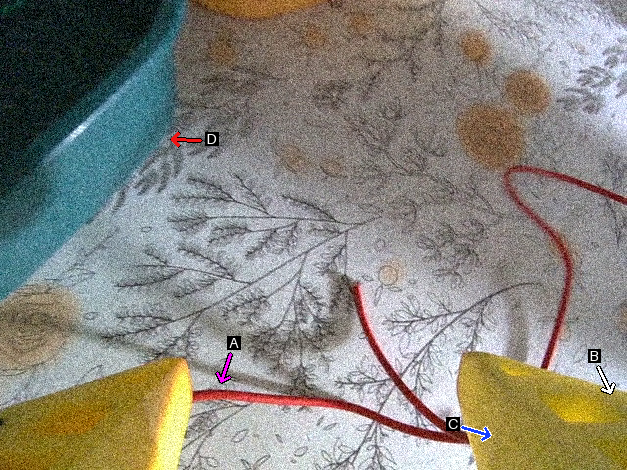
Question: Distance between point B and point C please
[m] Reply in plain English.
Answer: I'd say 0.024 m.

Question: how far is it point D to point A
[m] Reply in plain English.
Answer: About 0.102 m apart.

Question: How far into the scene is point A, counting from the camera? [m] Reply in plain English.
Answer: It's 0.143 m away.

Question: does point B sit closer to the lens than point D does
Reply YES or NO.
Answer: YES.

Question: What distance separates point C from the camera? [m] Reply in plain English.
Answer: It's roughly 0.079 m from the lens.

